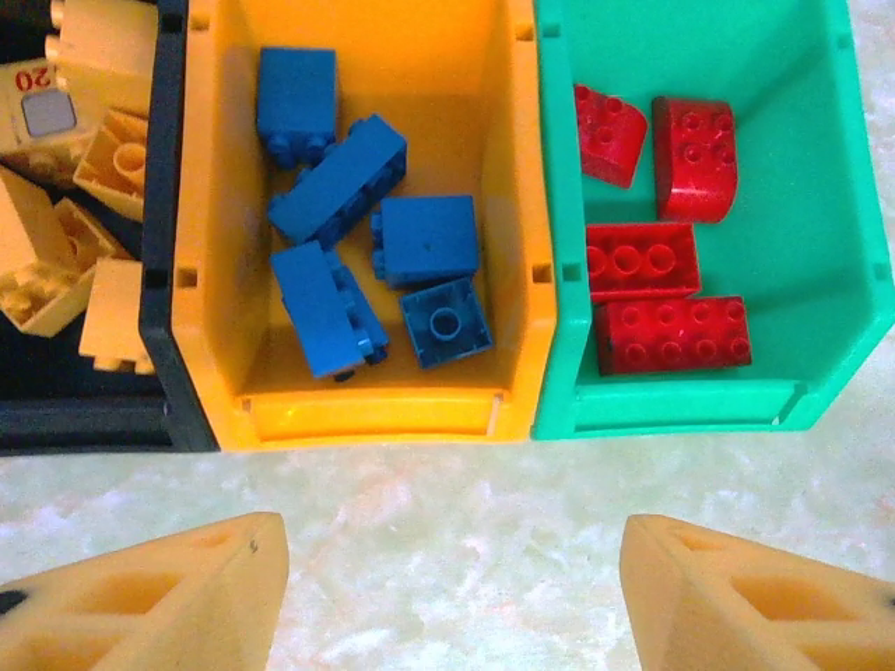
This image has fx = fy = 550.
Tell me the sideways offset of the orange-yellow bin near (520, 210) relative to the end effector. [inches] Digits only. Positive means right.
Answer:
0.8
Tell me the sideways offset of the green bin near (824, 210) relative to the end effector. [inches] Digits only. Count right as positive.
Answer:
5.5
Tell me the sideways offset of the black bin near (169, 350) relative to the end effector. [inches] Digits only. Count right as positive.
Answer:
-3.6
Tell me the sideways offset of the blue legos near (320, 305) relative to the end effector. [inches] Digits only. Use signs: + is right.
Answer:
-2.0
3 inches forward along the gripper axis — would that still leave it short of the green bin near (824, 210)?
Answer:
Yes.
